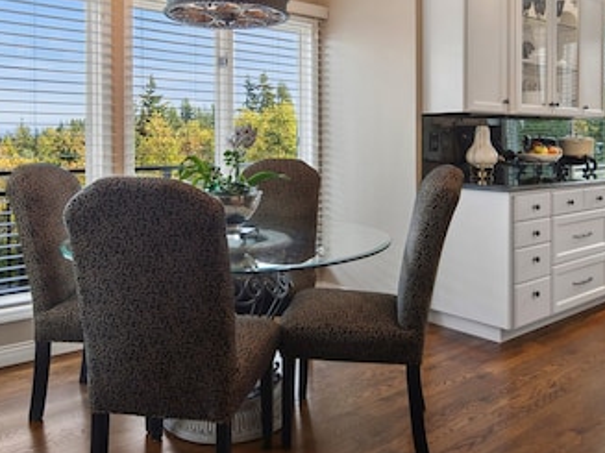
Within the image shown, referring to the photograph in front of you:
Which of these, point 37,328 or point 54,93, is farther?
point 54,93

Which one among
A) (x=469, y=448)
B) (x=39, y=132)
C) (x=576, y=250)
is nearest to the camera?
(x=469, y=448)

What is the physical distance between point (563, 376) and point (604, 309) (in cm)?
147

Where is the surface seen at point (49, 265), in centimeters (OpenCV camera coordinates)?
(-104, 15, 252)

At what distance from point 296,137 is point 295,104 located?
9.2 inches

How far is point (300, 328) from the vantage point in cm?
222

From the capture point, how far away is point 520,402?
271 centimetres

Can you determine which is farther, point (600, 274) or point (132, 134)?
point (600, 274)

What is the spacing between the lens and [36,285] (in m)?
2.50

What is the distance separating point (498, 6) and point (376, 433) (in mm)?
2662

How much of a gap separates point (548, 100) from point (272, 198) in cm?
221

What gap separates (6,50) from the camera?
9.79 feet

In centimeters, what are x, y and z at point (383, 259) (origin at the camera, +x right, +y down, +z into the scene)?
(54, 21, 397)

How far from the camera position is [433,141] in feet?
12.3

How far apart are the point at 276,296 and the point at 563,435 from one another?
4.14 ft

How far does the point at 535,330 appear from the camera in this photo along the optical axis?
3740 millimetres

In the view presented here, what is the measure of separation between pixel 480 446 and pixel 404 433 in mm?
286

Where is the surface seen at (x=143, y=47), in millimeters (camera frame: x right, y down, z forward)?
(-920, -1044, 3411)

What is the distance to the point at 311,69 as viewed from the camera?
4188 mm

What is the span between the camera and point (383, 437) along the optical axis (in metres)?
2.39

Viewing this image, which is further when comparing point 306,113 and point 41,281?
point 306,113

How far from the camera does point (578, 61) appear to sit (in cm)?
425

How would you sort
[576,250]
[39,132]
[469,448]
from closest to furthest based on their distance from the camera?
1. [469,448]
2. [39,132]
3. [576,250]
